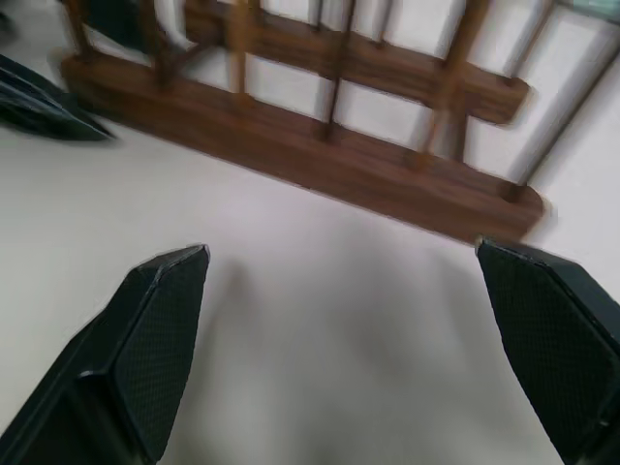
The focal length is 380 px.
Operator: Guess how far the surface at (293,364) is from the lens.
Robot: The depth is 4.1 inches.
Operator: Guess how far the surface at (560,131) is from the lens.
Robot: The depth is 4.8 inches.
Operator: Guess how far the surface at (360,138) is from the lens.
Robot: The depth is 6.1 inches.
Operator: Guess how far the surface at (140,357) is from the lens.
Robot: The depth is 2.5 inches.
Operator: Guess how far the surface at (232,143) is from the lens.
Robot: The depth is 6.2 inches.
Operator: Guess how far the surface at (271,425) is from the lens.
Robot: The depth is 3.7 inches.
